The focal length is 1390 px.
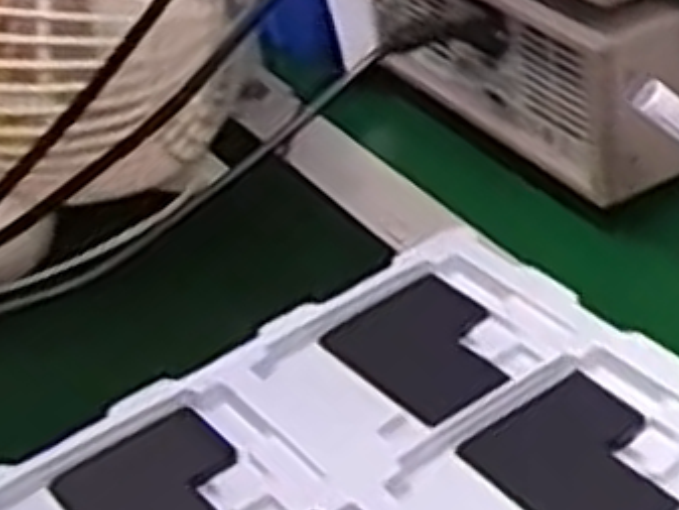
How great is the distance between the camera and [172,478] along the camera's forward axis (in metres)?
0.603

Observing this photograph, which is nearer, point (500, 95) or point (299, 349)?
point (299, 349)

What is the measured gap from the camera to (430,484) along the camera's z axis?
55.5 cm

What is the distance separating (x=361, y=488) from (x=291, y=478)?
3.1cm

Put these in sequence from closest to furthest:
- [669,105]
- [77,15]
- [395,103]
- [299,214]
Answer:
[669,105] < [77,15] < [299,214] < [395,103]

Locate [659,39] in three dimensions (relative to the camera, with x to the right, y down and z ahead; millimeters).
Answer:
(147, -99, 626)

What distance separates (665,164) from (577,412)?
14.3 centimetres

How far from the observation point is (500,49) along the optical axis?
27.21 inches

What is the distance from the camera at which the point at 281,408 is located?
2.043ft

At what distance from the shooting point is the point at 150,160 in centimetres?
66.5

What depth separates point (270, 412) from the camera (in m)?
0.621

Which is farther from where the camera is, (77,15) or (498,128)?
(498,128)

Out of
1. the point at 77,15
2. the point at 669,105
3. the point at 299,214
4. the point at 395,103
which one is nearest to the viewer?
the point at 669,105

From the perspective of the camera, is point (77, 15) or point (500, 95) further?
point (500, 95)

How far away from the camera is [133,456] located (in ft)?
1.973

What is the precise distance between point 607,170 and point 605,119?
0.034m

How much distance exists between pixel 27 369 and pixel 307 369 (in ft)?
0.449

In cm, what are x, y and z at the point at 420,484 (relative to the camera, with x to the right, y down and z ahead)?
(3.2, 9.0, 55.3)

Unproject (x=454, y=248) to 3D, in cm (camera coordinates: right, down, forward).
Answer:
(5.4, -0.3, 65.4)

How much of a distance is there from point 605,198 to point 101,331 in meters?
0.249

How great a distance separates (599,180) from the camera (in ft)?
2.175

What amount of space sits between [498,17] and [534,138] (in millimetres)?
64

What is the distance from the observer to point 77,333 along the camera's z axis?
0.673m
